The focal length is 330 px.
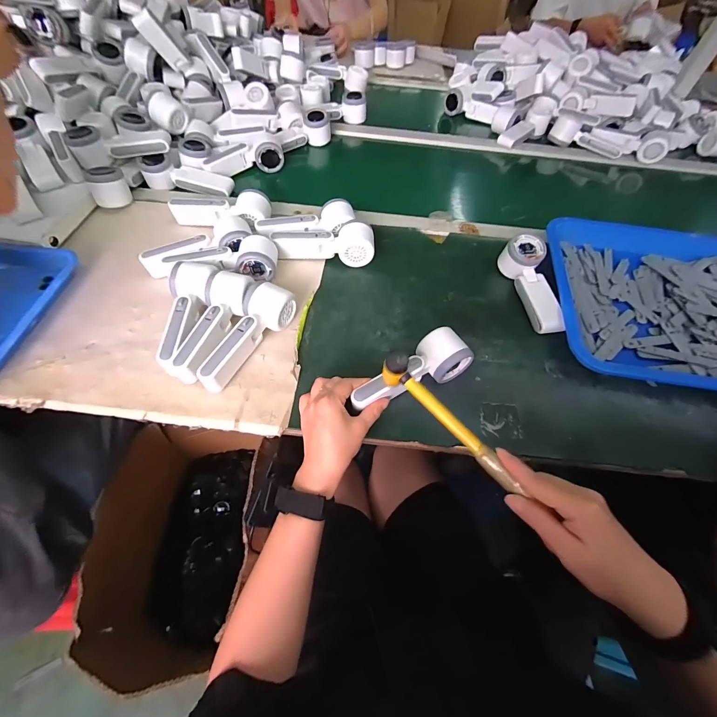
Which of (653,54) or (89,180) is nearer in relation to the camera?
(89,180)

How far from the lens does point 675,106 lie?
2.908ft

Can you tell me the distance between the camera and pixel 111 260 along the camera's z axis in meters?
0.531

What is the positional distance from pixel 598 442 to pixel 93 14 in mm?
1151

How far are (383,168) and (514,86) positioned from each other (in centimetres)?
40.9

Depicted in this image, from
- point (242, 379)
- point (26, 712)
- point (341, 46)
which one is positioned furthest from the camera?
point (341, 46)

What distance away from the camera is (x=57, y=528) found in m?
0.486

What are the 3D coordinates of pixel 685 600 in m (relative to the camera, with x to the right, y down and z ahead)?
(0.252, 0.186, 0.258)

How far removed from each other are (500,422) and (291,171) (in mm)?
736

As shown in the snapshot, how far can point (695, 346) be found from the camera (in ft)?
1.598

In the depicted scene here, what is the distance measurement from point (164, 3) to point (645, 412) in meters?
1.235

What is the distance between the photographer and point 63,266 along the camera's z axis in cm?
50.6

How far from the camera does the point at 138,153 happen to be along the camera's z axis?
24.30 inches

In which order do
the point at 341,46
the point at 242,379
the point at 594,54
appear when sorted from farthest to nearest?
the point at 341,46, the point at 594,54, the point at 242,379

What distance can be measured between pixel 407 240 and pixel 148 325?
444 mm

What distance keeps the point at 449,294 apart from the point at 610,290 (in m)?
0.250

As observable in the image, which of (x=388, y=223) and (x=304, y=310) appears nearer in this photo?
(x=304, y=310)

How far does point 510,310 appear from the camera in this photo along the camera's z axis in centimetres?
52.9

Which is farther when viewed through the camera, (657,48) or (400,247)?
(657,48)

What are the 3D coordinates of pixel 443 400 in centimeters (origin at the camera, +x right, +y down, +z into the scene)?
(11.2, 5.5, 44.2)

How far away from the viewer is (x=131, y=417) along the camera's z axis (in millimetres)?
408

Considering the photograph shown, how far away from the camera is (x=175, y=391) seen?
0.429m

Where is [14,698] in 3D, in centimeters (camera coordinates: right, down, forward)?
(-76.5, 75.6, 74.3)
